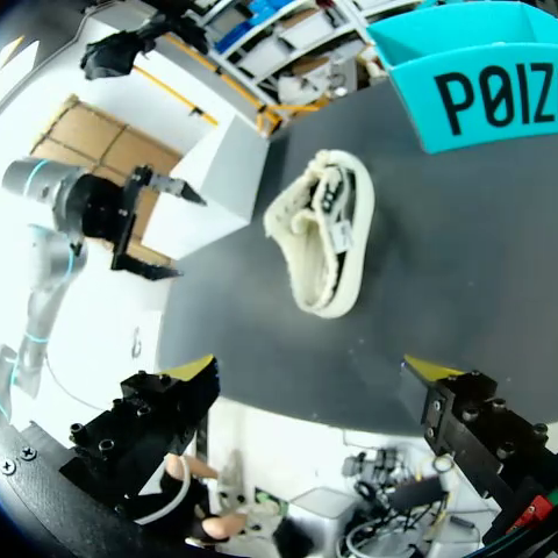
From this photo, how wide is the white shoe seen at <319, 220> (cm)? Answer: 13.7 cm.
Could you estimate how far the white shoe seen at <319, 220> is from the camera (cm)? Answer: 27.0 cm.
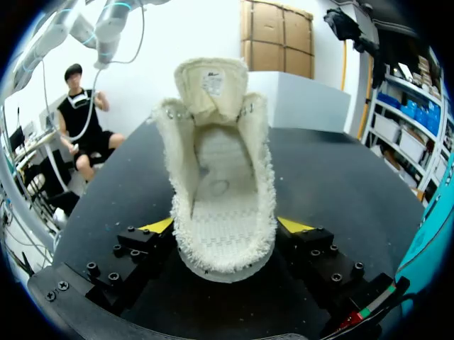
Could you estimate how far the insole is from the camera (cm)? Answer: 11.9 cm.
